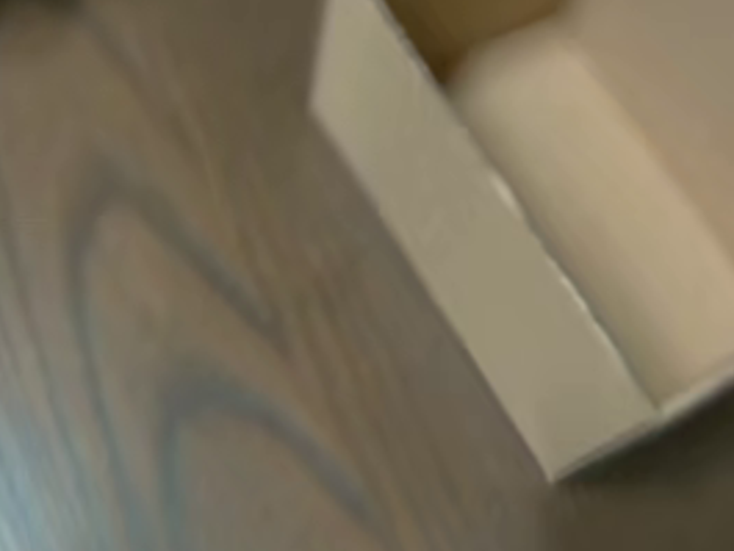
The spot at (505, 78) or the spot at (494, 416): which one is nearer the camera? the spot at (494, 416)
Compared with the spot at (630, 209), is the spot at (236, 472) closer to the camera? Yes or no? yes
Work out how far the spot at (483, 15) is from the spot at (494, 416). 17.1 centimetres
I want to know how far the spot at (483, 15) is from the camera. 39.3 centimetres
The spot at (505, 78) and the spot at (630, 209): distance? 8.3 centimetres
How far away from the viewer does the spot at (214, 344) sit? 35.6 centimetres
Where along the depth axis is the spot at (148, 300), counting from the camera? 36.0 centimetres
